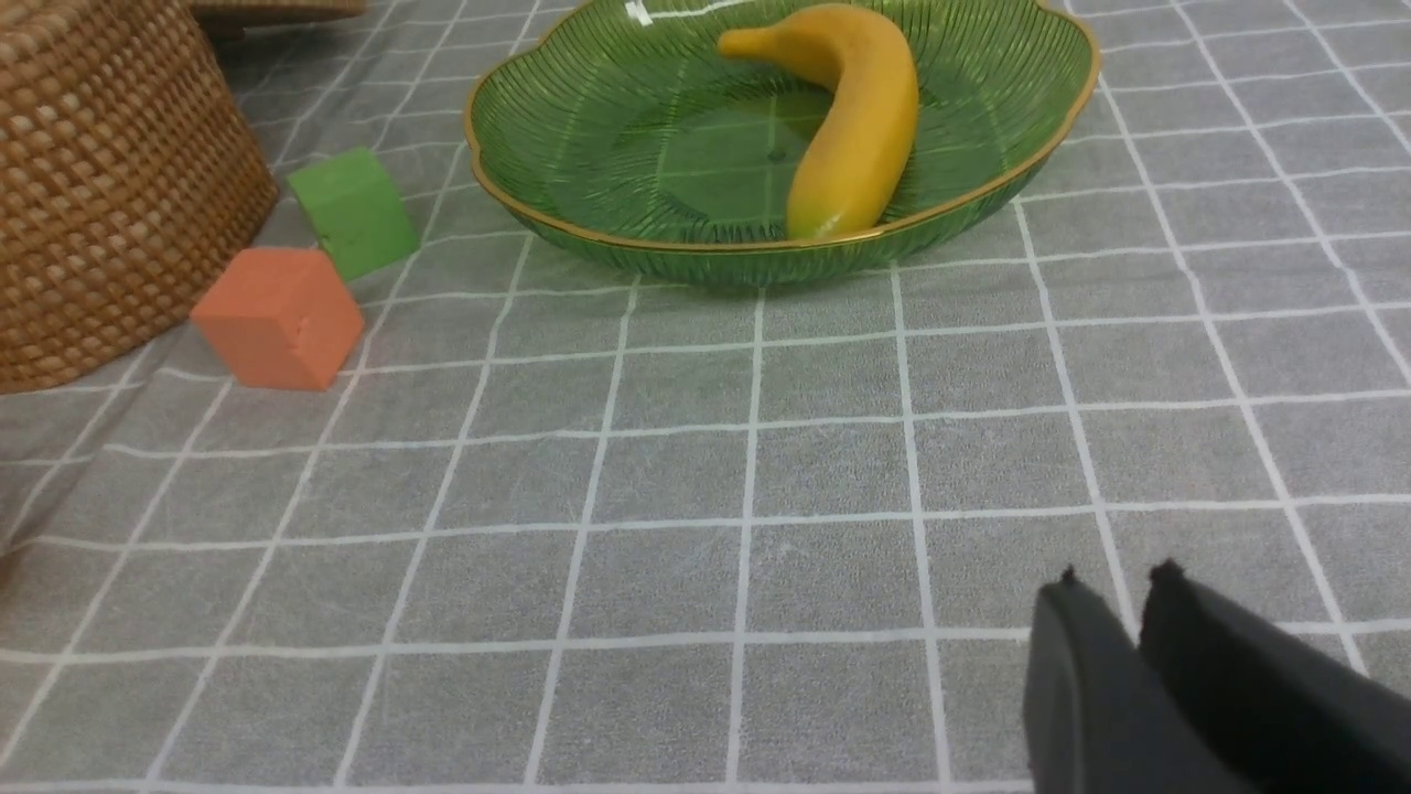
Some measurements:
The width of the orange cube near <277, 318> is 50 millimeters.
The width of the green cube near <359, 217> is 35 millimeters.
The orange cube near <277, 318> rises 38 millimeters from the table.
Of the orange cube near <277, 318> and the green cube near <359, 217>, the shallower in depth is the orange cube.
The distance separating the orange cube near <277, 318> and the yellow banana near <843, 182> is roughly 200 millimeters.
